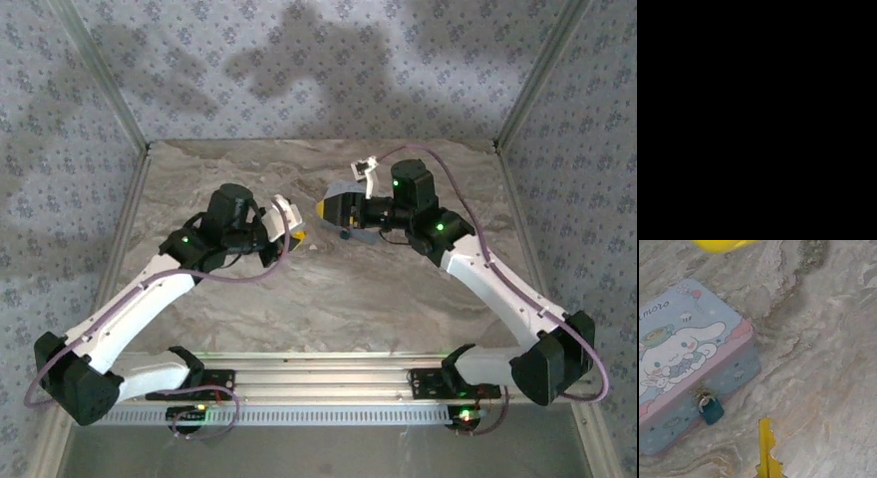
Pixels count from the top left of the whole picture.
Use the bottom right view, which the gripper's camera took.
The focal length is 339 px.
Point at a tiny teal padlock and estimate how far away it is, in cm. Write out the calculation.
Location: (711, 408)
Edge pixels: (700, 414), (718, 399)
Apparent size = sqrt((718 - 700)^2 + (414 - 399)^2) = 23 px
Actual size: about 2.5 cm
Depth = focal length * actual size / apparent size = 339 * 2.5 / 23 = 36.8 cm
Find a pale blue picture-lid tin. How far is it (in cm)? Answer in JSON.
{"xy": [660, 350], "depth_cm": 35.6}
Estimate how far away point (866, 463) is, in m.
0.343
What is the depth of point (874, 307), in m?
0.447
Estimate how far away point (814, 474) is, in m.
0.344
